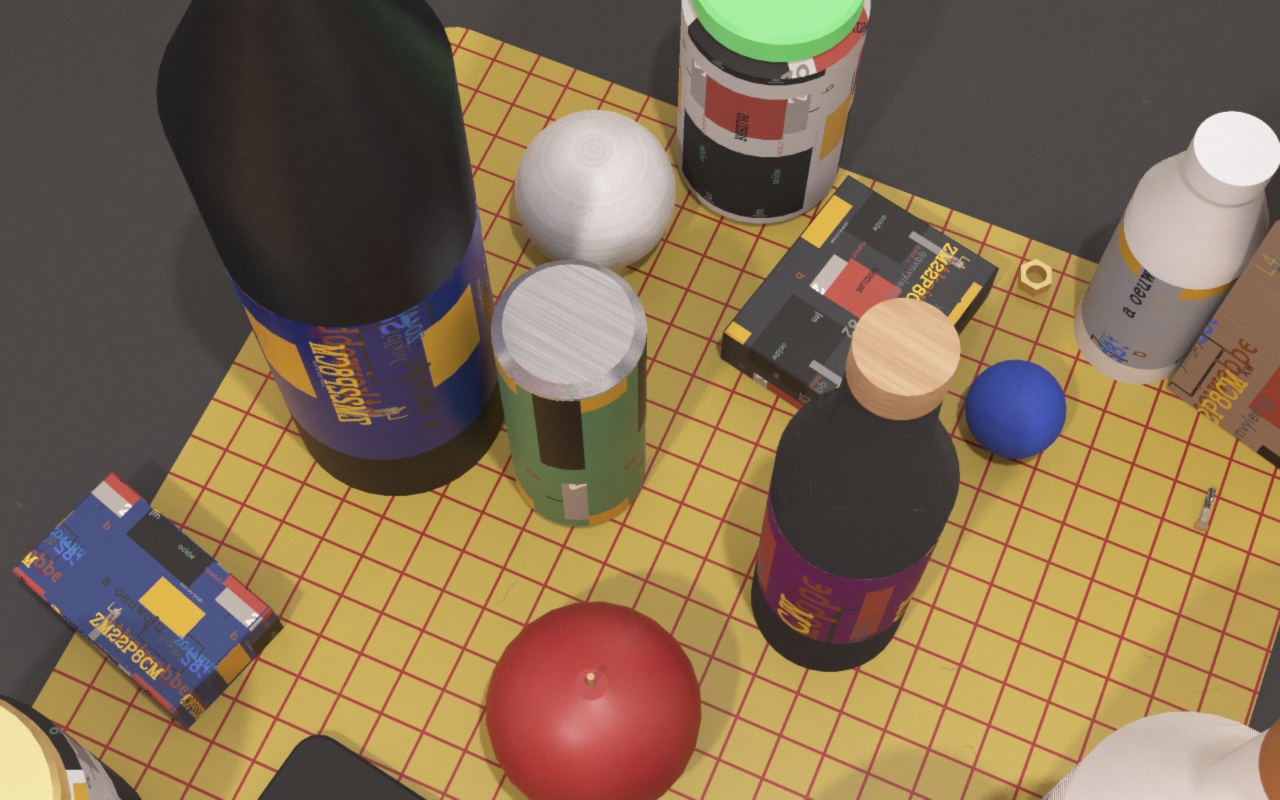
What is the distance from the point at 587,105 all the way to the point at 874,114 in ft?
0.419

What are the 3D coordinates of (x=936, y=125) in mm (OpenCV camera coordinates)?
(132, -122, 801)

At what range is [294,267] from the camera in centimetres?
54.9

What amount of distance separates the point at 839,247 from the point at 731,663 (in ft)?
0.580

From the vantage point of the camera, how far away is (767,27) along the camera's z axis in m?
0.657

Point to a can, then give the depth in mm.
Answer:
[573, 389], 602 mm

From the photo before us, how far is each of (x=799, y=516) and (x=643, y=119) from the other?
0.281 metres

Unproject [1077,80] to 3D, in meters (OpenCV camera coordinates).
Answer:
(0.197, -0.144, 0.810)

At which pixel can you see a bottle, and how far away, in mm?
[1178, 251], 653 mm

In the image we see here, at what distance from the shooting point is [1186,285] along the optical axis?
66.7cm

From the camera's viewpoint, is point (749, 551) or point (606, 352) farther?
point (749, 551)

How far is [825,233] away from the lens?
746 mm

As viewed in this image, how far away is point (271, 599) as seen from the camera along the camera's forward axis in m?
0.710

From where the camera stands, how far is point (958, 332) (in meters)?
0.748

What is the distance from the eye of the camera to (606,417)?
62.5 cm

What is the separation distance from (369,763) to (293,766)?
0.028 metres

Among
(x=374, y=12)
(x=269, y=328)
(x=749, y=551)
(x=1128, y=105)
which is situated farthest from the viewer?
(x=1128, y=105)

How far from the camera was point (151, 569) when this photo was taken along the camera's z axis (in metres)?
0.687

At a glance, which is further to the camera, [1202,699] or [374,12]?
[1202,699]
